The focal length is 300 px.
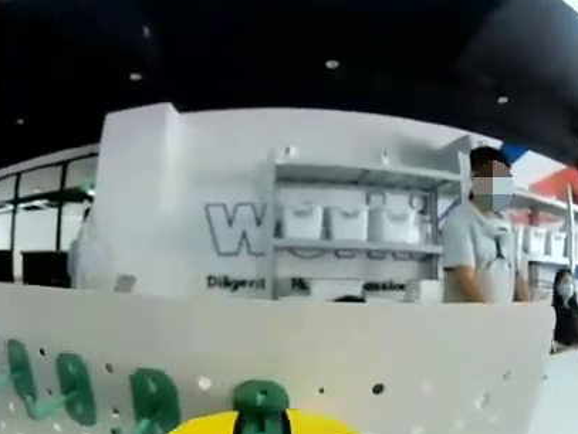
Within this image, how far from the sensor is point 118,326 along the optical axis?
0.118 meters

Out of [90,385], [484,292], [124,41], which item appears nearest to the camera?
[90,385]

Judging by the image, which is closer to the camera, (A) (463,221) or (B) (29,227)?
(A) (463,221)

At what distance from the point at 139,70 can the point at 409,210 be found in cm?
235.2

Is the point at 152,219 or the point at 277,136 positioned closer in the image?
the point at 152,219

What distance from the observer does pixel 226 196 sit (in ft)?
8.786

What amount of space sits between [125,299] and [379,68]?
2.517 meters

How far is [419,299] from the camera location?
7.132 ft

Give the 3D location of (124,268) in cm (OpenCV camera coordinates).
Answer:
(-143.8, 41.2, 232.8)

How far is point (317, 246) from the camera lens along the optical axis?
2.021 meters

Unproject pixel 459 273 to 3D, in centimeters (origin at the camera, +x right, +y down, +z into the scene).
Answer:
(71.2, 20.0, 109.3)

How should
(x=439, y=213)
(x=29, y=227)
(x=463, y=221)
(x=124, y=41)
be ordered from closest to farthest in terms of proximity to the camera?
(x=463, y=221)
(x=124, y=41)
(x=439, y=213)
(x=29, y=227)

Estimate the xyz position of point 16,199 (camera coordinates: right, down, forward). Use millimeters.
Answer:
(-3976, -507, 3114)

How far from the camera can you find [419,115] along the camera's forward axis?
268.1cm

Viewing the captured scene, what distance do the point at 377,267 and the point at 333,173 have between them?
3.101ft

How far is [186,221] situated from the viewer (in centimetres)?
264.6

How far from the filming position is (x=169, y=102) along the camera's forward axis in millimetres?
2598

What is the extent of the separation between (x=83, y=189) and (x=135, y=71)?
1925mm

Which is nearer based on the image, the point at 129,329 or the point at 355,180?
the point at 129,329

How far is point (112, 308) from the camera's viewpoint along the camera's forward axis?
11.9 cm

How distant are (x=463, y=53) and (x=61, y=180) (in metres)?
4.560

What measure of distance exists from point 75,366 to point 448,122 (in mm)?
3308

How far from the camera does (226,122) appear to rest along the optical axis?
9.112 feet
